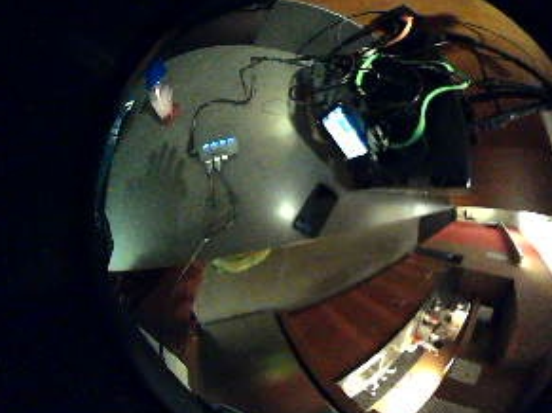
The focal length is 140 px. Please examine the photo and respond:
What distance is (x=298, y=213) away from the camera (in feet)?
1.25

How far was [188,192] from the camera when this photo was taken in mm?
332

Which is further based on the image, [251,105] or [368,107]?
[251,105]

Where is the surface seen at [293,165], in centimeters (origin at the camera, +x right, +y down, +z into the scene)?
(4.2, -10.9, 37.8)

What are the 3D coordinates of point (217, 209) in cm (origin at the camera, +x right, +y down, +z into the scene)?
(-14.4, 0.6, 34.8)

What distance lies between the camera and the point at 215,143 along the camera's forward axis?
31.6cm

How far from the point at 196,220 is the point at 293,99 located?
1.370 feet

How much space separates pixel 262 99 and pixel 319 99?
0.517ft

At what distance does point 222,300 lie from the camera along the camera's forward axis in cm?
114.9

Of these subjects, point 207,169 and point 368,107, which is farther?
point 207,169

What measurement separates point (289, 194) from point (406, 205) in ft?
1.78

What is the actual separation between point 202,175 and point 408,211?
78.8 centimetres

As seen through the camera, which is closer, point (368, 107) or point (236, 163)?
point (368, 107)

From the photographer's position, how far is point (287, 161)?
0.38 metres

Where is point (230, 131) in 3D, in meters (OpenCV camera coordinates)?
(-0.124, -0.187, 0.344)

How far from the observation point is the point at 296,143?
376 millimetres

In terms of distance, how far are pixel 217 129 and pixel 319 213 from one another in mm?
349

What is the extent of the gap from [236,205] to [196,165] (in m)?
0.14

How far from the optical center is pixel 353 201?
41.4 centimetres

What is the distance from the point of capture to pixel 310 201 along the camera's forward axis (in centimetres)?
37.8

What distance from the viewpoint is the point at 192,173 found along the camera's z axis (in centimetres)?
33.1
